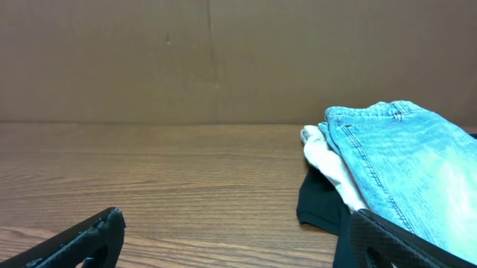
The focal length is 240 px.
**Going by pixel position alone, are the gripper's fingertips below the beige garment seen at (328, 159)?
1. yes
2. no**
1

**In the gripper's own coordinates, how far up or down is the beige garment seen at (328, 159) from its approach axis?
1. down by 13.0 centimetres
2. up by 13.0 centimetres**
1

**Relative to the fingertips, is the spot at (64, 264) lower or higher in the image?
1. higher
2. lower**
2

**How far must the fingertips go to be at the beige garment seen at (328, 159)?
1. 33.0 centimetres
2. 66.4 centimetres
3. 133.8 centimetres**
1

